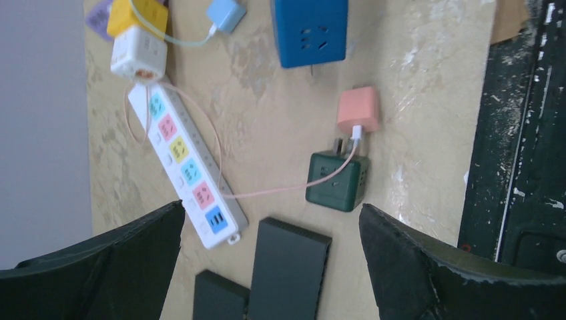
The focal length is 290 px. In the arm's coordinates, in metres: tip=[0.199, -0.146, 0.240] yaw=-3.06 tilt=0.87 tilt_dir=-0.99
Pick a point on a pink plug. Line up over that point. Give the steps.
Pink plug: at (358, 110)
Spot straight below the gripper: (361, 170)
Offset right in the image ≈ -0.008 m
Offset up in the image ≈ 0.064 m
Image right, in the arm's axes = (cos(yaw), sin(yaw)) = (cos(-3.06), sin(-3.06)) = (-0.997, -0.082)
Image up, in the arm's axes = (-sin(yaw), cos(yaw)) = (0.082, -0.997)
Move = offset right × image right + offset up × image up = -0.008 × (-0.997, -0.082) + 0.064 × (0.082, -0.997) = (0.013, -0.063) m
Goal = tip + move = (0.199, -0.146) + (0.013, -0.063) = (0.212, -0.209) m
Length of the move = √(0.013² + (-0.063)²) = 0.064 m
Lined up before the move (within 0.02 m)? 0.064 ≥ 0.02, so no
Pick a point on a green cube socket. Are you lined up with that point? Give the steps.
Green cube socket: at (337, 181)
Spot straight below the gripper: (361, 170)
Offset right in the image ≈ -0.022 m
Offset up in the image ≈ -0.012 m
Image right, in the arm's axes = (cos(yaw), sin(yaw)) = (cos(-3.06), sin(-3.06)) = (-0.997, -0.082)
Image up, in the arm's axes = (-sin(yaw), cos(yaw)) = (0.082, -0.997)
Move = offset right × image right + offset up × image up = -0.022 × (-0.997, -0.082) + (-0.012) × (0.082, -0.997) = (0.021, 0.014) m
Goal = tip + move = (0.199, -0.146) + (0.021, 0.014) = (0.220, -0.132) m
Length of the move = √(0.021² + 0.014²) = 0.025 m
Lined up (within 0.02 m)? 0.025 ≥ 0.02, so no
